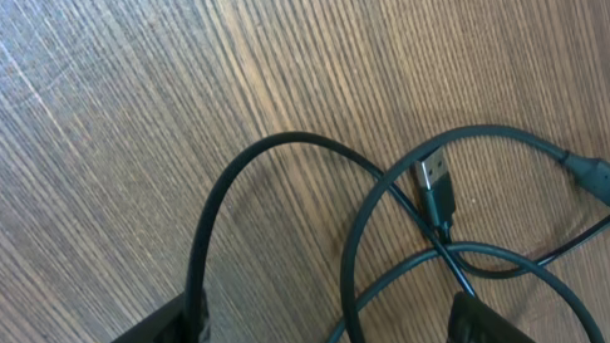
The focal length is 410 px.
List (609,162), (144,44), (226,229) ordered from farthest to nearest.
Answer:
(609,162), (226,229), (144,44)

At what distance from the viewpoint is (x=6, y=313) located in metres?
0.148

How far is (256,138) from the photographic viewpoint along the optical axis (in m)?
0.146

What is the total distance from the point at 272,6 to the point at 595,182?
0.504 ft

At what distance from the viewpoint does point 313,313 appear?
169 mm

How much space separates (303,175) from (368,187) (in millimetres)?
27

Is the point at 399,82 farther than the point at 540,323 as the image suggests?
No

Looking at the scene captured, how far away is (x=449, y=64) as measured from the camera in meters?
0.151

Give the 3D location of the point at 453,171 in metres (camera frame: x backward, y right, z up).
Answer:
(-0.163, 0.061, 0.000)

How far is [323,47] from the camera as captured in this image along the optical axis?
0.142m

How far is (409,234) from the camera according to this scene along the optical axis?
0.548 feet

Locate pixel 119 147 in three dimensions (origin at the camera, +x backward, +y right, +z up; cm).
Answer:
(-14.0, -6.1, 0.8)

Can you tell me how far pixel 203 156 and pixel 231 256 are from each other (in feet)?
0.131

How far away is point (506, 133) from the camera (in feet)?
0.526

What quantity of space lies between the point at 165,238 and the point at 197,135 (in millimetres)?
39

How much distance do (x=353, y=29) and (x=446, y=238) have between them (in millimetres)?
93

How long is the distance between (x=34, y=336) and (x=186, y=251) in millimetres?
60

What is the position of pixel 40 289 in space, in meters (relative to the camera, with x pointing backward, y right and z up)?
(-0.148, -0.091, -0.041)

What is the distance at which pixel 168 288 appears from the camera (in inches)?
6.11

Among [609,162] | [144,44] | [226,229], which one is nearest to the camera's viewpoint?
[144,44]

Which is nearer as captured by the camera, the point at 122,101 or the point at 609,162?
the point at 122,101

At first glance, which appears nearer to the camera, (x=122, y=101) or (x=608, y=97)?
(x=122, y=101)

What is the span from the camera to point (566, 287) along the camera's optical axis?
0.187 meters
